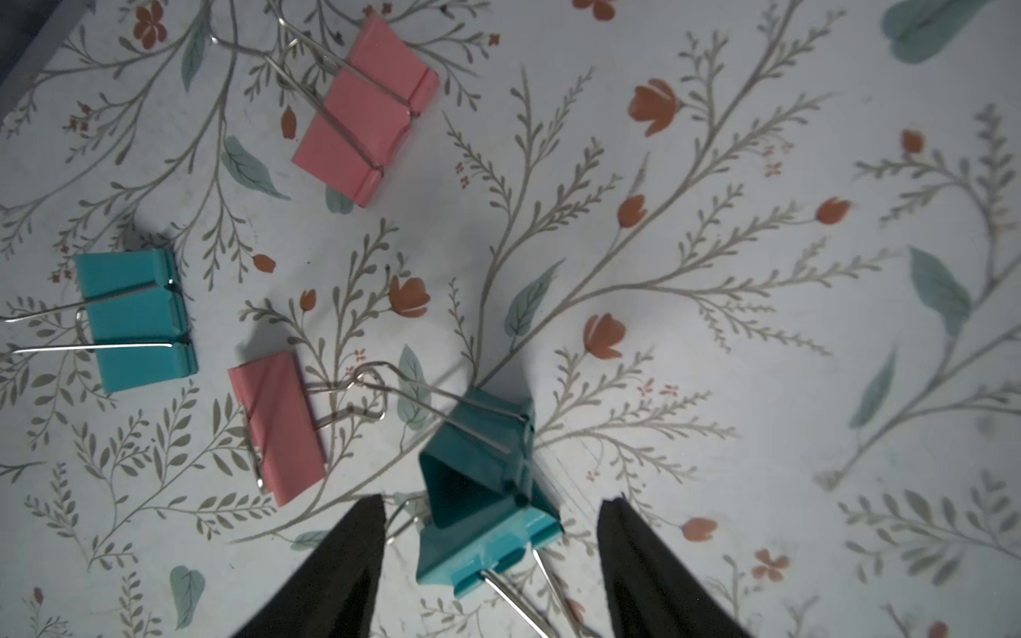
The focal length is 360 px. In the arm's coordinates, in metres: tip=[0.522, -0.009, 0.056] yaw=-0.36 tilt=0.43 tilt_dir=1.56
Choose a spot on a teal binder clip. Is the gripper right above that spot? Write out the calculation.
Teal binder clip: at (133, 302)
Spot straight below the gripper: (514, 447)
Offset right in the image ~ -0.149 m
Offset up in the image ~ 0.050 m
Image right, in the arm's axes = (cos(yaw), sin(yaw)) = (cos(-0.36), sin(-0.36)) = (0.936, -0.352)
Image up, in the arm's axes = (-sin(yaw), cos(yaw)) = (0.352, 0.936)
Move = offset right * image right + offset up * image up = -0.149 * (0.936, -0.352) + 0.050 * (0.352, 0.936) = (-0.122, 0.099) m
New position = tip + move = (0.522, -0.009) + (-0.122, 0.099) = (0.400, 0.090) m
Length of the move = sqrt((-0.122)**2 + 0.099**2) = 0.157 m
Lined up (within 0.02 m)? 0.157 >= 0.02, so no
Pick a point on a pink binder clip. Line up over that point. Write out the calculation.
Pink binder clip: at (384, 87)
Spot straight below the gripper: (514, 447)
Offset right in the image ~ -0.043 m
Offset up in the image ~ 0.117 m
Image right, in the arm's axes = (cos(yaw), sin(yaw)) = (cos(-0.36), sin(-0.36)) = (0.936, -0.352)
Image up, in the arm's axes = (-sin(yaw), cos(yaw)) = (0.352, 0.936)
Move = offset right * image right + offset up * image up = -0.043 * (0.936, -0.352) + 0.117 * (0.352, 0.936) = (0.001, 0.125) m
New position = tip + move = (0.522, -0.009) + (0.001, 0.125) = (0.523, 0.116) m
Length of the move = sqrt(0.001**2 + 0.125**2) = 0.125 m
Already lined up (within 0.02 m)? 0.125 >= 0.02, so no
